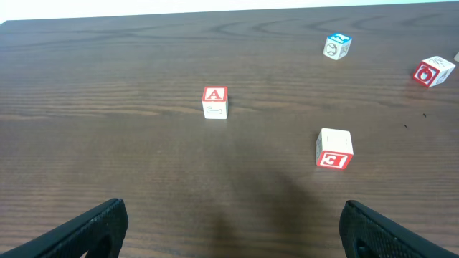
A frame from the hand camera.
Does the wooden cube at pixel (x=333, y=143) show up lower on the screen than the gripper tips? No.
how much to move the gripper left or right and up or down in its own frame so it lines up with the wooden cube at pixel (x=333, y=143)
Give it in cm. 10.5 cm right and 4.6 cm down.
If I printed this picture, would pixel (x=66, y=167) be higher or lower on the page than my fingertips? Higher.
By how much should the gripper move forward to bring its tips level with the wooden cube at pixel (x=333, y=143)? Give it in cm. Approx. 13.7 cm.
